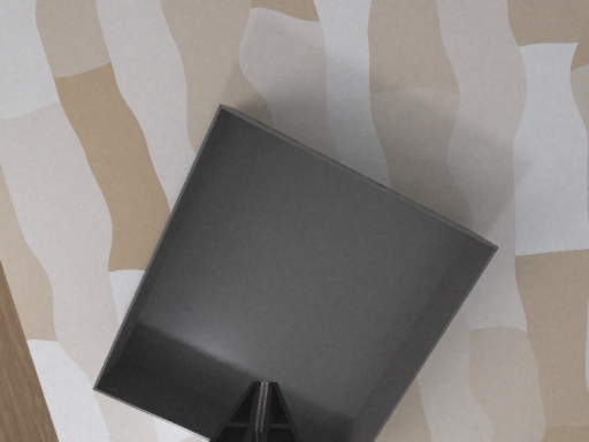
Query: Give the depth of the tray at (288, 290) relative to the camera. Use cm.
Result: Around 33.6 centimeters.
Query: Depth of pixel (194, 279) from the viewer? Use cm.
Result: Around 33.6 centimeters.
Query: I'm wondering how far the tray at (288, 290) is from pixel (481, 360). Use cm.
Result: Around 17.4 centimeters.
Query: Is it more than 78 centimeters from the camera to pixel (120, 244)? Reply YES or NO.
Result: NO.
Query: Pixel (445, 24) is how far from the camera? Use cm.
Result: Around 29.4 centimeters.
